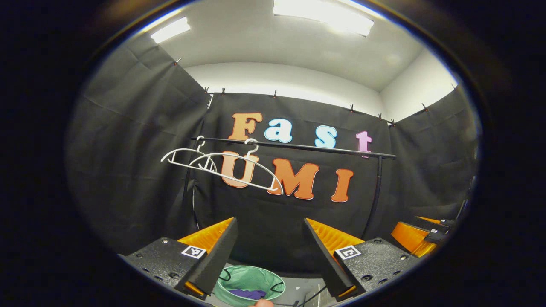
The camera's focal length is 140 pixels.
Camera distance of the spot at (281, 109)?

~109.5 centimetres

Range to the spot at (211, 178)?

~105.4 centimetres

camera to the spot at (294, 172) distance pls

~93.1 centimetres

